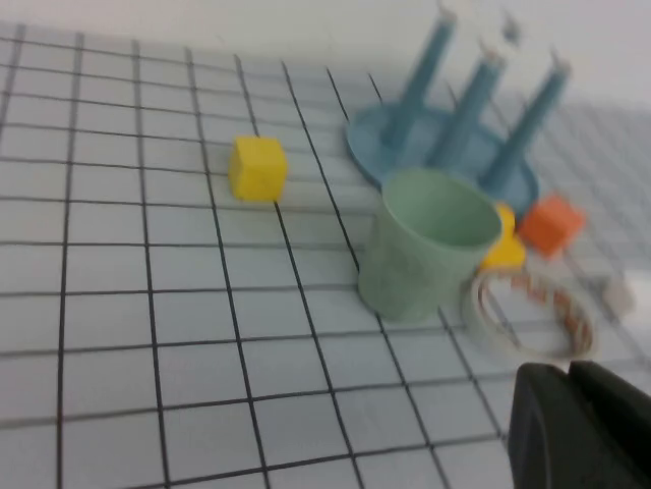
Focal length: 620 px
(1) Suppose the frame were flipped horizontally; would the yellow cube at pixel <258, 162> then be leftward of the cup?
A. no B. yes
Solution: A. no
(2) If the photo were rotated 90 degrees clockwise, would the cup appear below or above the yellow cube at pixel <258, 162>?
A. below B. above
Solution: A. below
